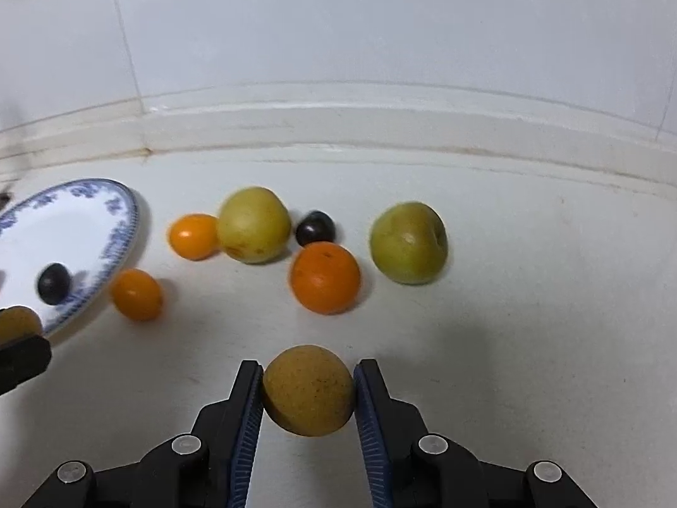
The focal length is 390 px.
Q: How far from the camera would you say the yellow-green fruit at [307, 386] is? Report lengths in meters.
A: around 0.106m
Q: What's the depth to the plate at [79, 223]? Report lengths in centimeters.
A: around 30.8cm
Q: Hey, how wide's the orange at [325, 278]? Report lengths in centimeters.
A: around 3.9cm
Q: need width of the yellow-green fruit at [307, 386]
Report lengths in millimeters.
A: around 26mm
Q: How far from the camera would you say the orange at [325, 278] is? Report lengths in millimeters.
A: around 208mm
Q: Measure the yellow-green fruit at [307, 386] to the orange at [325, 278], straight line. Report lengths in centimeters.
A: around 10.6cm
